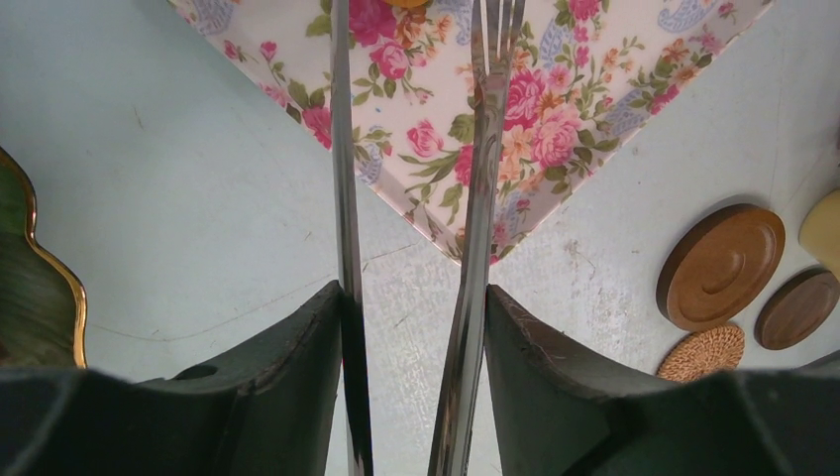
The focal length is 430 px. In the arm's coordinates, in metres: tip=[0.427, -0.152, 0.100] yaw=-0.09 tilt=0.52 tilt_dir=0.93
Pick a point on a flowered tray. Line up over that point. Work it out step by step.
Flowered tray: pixel (610, 55)
Going straight down, the gripper lands at: (369, 202)
Offset right in the image: about 0.132 m
Offset up in the image: about 0.072 m
Image right, in the arm's axes = (cos(yaw), sin(yaw)) = (cos(-0.09), sin(-0.09)) = (0.996, -0.090)
Image up, in the arm's axes = (-sin(yaw), cos(yaw)) = (0.090, 0.996)
Move = offset right * image right + offset up * image up = 0.132 * (0.996, -0.090) + 0.072 * (0.090, 0.996) = (0.138, 0.060) m
Goal = tip + move = (0.427, -0.152) + (0.138, 0.060) = (0.565, -0.092) m
Distance to move = sqrt(0.138^2 + 0.060^2) = 0.150 m
Lined up before moving (within 0.02 m)? 0.150 >= 0.02, so no
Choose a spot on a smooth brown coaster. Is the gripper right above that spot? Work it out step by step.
Smooth brown coaster: pixel (721, 263)
Going straight down, the gripper lands at: (369, 202)
Offset right in the image: about 0.271 m
Offset up in the image: about -0.078 m
Image right, in the arm's axes = (cos(yaw), sin(yaw)) = (cos(-0.09), sin(-0.09)) = (0.996, -0.090)
Image up, in the arm's axes = (-sin(yaw), cos(yaw)) = (0.090, 0.996)
Move = offset right * image right + offset up * image up = 0.271 * (0.996, -0.090) + (-0.078) * (0.090, 0.996) = (0.263, -0.102) m
Goal = tip + move = (0.427, -0.152) + (0.263, -0.102) = (0.690, -0.254) m
Distance to move = sqrt(0.263^2 + (-0.102)^2) = 0.282 m
Lined up (within 0.02 m)? 0.282 >= 0.02, so no
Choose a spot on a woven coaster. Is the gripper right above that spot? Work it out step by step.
Woven coaster: pixel (707, 352)
Going straight down, the gripper lands at: (369, 202)
Offset right in the image: about 0.298 m
Offset up in the image: about -0.176 m
Image right, in the arm's axes = (cos(yaw), sin(yaw)) = (cos(-0.09), sin(-0.09)) = (0.996, -0.090)
Image up, in the arm's axes = (-sin(yaw), cos(yaw)) = (0.090, 0.996)
Move = offset right * image right + offset up * image up = 0.298 * (0.996, -0.090) + (-0.176) * (0.090, 0.996) = (0.281, -0.202) m
Goal = tip + move = (0.427, -0.152) + (0.281, -0.202) = (0.708, -0.354) m
Distance to move = sqrt(0.281^2 + (-0.202)^2) = 0.346 m
Lined up (within 0.02 m)? 0.346 >= 0.02, so no
